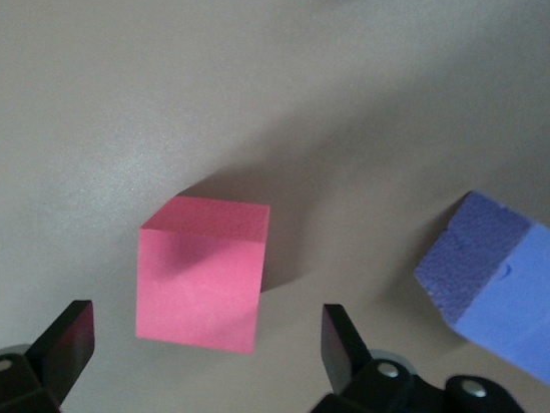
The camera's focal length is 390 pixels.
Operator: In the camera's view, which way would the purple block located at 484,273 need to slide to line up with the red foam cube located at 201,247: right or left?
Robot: left
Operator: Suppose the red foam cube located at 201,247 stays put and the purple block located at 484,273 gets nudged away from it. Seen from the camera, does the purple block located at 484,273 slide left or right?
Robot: right
